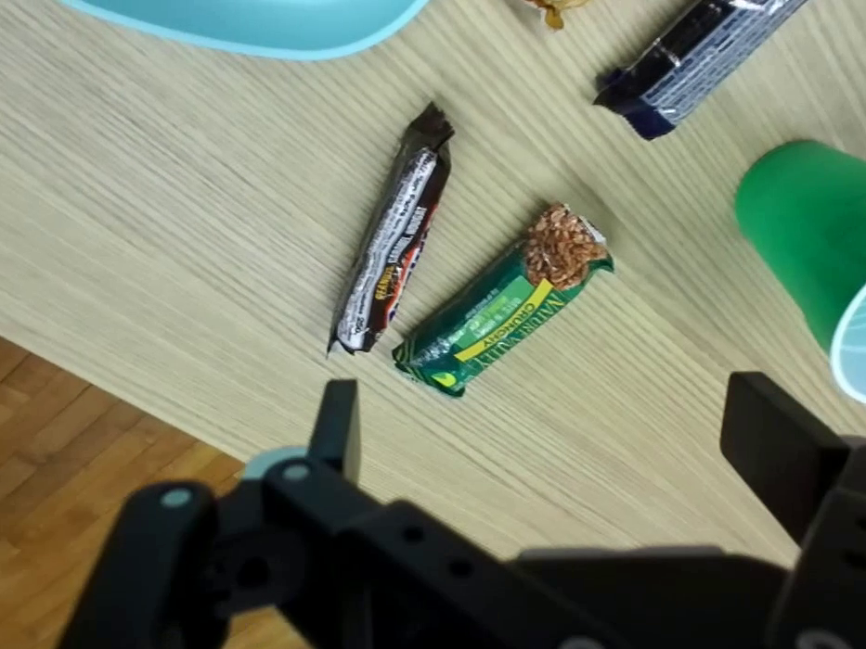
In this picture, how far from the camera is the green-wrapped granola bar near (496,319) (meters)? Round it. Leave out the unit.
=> 0.36
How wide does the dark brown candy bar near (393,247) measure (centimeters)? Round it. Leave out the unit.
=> 3
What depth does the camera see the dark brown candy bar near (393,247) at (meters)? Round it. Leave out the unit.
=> 0.32
